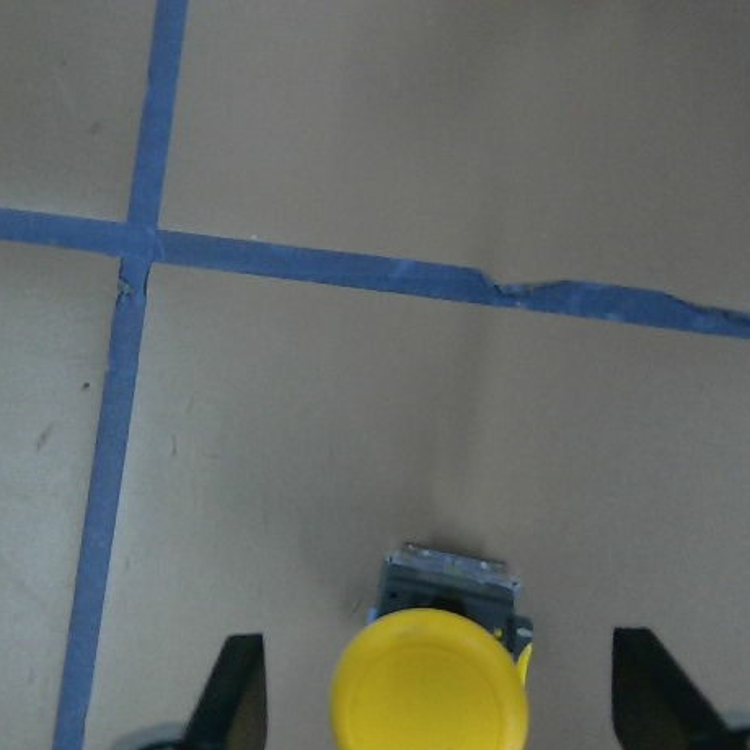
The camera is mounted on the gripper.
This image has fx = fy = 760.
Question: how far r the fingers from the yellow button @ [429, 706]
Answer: About 1.4 cm

